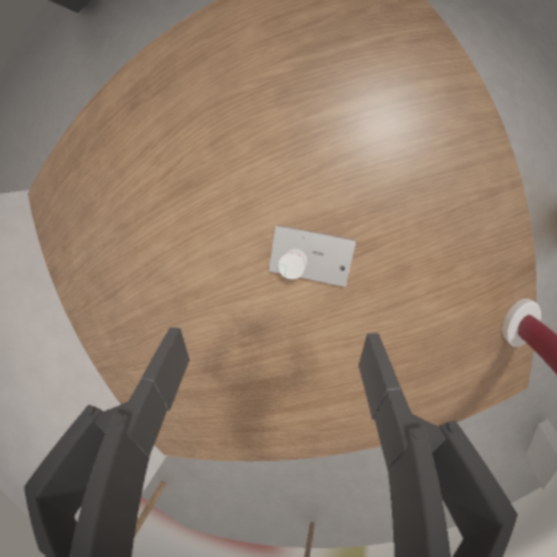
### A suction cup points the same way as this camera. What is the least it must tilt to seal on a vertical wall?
69 degrees

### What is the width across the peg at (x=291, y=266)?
3.3 cm

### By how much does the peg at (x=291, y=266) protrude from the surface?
3.3 cm

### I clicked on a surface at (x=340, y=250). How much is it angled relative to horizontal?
0 degrees

